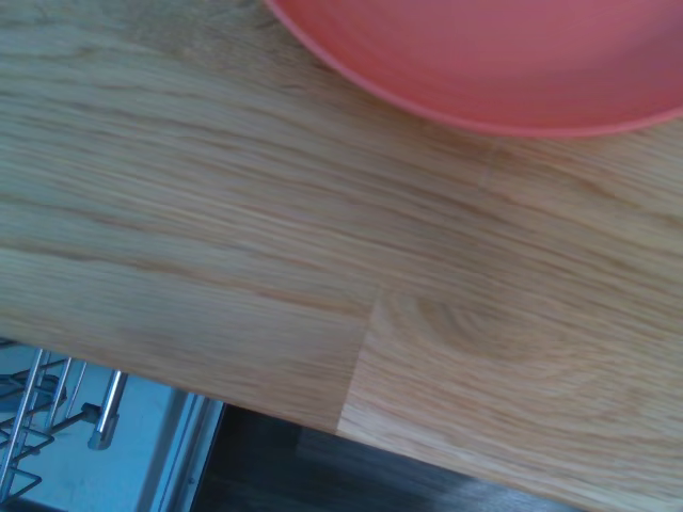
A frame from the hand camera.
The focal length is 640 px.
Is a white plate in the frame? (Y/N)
N

What's the distance between pixel x=447, y=256 and pixel x=372, y=178 (centimeters)?
3.9 cm

Guess how far pixel x=459, y=73 is from the lens. [centimeters]
22.1 cm

Where in the image do you see the coral-pink plate, and how far from the camera (in centimeters)?
x=502, y=59, 22.4 cm

